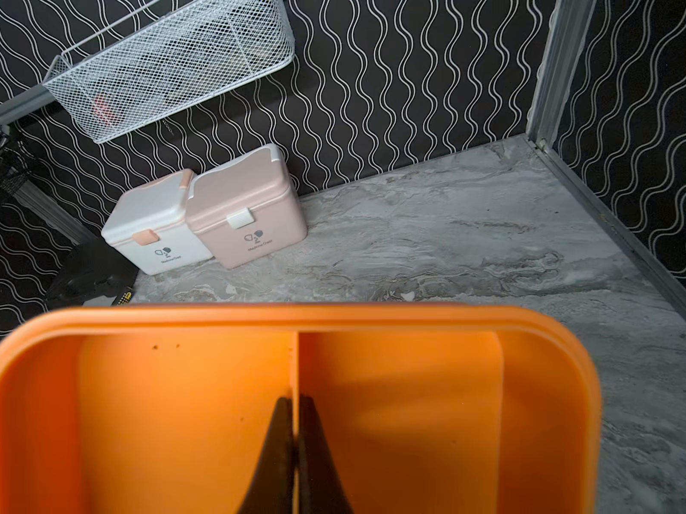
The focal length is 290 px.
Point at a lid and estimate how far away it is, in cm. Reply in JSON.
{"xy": [148, 207], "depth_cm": 64.8}
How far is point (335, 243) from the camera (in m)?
0.610
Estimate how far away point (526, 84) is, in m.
0.589
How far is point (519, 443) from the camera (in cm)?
10.0
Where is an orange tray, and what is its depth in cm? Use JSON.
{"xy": [123, 404], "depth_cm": 10.5}
